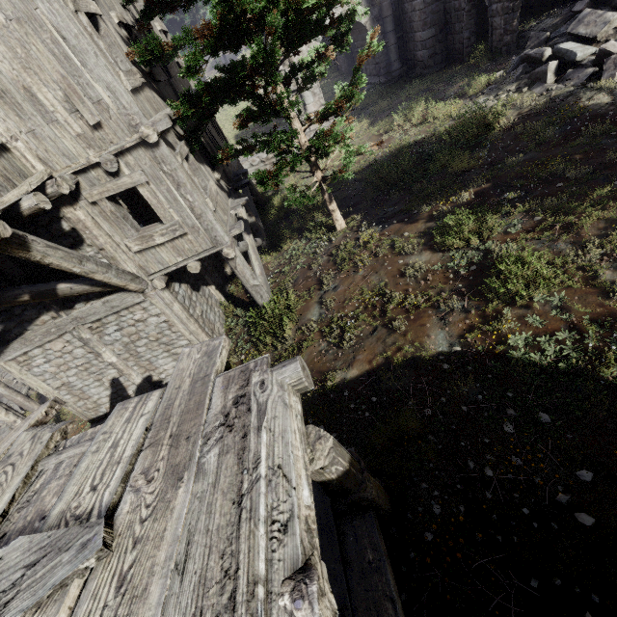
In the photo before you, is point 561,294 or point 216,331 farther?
point 216,331

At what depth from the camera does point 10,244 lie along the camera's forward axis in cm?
495

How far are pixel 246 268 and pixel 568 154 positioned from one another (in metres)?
8.33

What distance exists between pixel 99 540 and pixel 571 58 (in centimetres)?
1474

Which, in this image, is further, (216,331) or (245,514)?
(216,331)

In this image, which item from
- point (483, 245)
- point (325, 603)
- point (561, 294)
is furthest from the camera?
point (483, 245)

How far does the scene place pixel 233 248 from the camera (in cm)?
775

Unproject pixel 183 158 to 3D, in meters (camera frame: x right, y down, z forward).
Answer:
(-2.90, -3.48, 7.17)

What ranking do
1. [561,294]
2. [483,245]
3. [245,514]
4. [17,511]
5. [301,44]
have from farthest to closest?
[301,44] → [483,245] → [561,294] → [17,511] → [245,514]

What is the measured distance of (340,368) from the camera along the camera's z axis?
666cm

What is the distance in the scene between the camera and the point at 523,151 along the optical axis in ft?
27.1

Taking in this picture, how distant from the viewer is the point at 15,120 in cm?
566

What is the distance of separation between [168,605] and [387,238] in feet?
28.5

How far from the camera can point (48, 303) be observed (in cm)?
766

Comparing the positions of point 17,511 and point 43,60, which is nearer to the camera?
point 17,511

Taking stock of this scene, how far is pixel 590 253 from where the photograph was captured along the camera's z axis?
5.46 meters

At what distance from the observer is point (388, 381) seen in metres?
5.83

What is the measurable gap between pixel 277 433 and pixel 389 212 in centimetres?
934

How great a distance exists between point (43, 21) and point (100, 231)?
3537mm

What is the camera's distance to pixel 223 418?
6.98 ft

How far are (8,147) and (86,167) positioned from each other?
3.88 feet

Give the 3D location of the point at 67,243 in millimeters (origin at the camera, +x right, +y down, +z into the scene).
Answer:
(-5394, -1453, 6891)

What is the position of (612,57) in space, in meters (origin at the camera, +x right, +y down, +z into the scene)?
(8.02, -6.62, 8.13)
